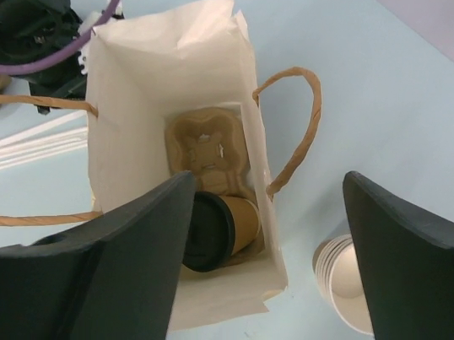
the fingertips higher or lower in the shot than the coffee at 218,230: higher
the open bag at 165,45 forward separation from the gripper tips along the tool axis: 0.153 meters
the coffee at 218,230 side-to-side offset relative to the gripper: left by 0.051 meters
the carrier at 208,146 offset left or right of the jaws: left by 0.083 meters
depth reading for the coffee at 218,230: 0.347 meters
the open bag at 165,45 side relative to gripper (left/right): left
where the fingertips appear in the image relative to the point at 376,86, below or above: below
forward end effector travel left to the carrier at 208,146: 0.204 meters
